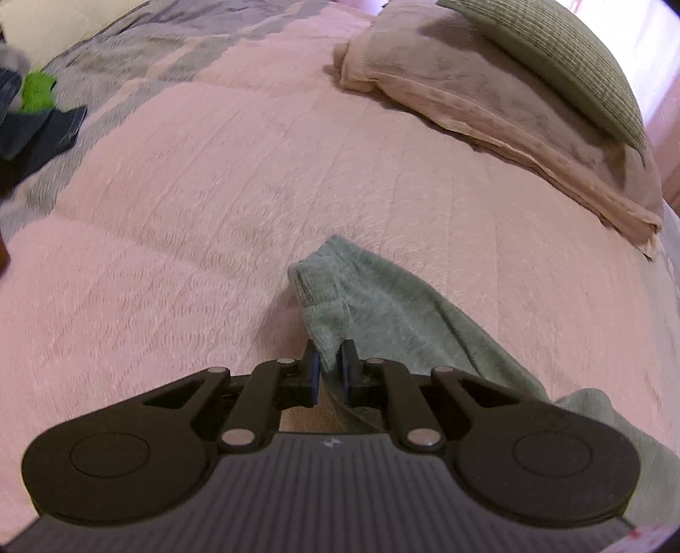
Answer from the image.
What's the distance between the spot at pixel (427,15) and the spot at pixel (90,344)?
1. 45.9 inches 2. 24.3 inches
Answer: 2
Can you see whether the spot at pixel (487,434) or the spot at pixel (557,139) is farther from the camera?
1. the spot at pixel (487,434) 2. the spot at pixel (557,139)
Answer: 2
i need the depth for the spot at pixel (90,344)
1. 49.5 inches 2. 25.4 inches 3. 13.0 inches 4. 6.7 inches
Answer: 4
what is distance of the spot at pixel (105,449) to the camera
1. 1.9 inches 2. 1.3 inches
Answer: 1
